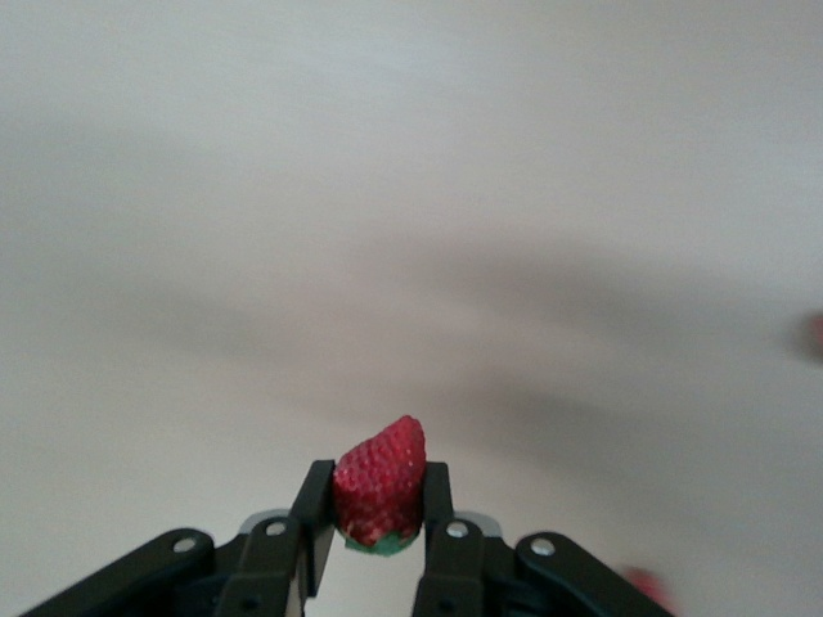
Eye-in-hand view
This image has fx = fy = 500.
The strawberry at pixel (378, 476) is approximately 2.5 centimetres in width.
